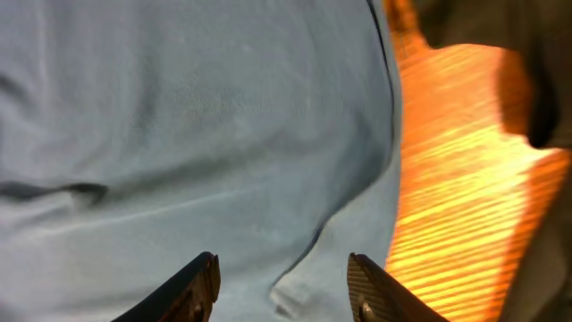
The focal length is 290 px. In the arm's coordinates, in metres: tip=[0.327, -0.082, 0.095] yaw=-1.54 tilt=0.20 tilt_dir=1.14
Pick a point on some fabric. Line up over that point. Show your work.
Fabric: at (201, 112)
Going straight down, the gripper lands at: (312, 159)
Error right in the image ≈ -0.077 m
Error up in the image ≈ 0.028 m
Image right, in the arm's axes = (cos(yaw), sin(yaw)) = (cos(-1.54), sin(-1.54)) = (0.031, -1.000)
Image up, in the arm's axes = (-sin(yaw), cos(yaw)) = (1.000, 0.031)
Move = error right × image right + error up × image up = -0.077 × (0.031, -1.000) + 0.028 × (1.000, 0.031) = (0.026, 0.078) m
Goal = tip + move = (0.327, -0.082) + (0.026, 0.078) = (0.353, -0.004) m
Distance to move = √(0.026² + 0.078²) = 0.082 m
Lined up to begin with (within 0.02 m)? 0.082 ≥ 0.02, so no
